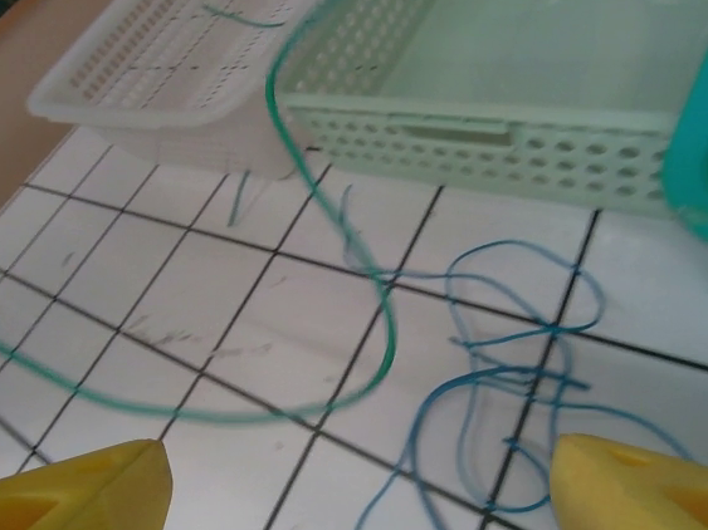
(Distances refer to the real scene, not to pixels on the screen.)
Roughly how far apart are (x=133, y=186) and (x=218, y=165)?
0.127 m

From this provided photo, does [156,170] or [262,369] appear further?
[156,170]

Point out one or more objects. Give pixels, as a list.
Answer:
- blue cable (499,376)

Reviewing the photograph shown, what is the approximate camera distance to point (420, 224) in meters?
0.330

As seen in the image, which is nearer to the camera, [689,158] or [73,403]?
[689,158]

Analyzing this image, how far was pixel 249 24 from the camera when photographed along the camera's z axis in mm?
576

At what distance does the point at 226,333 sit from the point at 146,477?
261 millimetres

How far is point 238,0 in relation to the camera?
0.574 meters

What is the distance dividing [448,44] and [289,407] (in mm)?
320

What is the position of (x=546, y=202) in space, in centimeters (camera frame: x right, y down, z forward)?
(11.6, -3.8, 30.3)

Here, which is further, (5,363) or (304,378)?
(5,363)

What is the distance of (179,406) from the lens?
320mm

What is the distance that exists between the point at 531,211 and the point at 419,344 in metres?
0.107

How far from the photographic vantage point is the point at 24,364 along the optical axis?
40.0 centimetres

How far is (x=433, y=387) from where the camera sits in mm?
266

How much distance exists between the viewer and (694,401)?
0.218m

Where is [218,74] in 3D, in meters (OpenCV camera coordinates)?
(-0.147, -0.206, 0.541)

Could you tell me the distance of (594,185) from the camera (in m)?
0.268
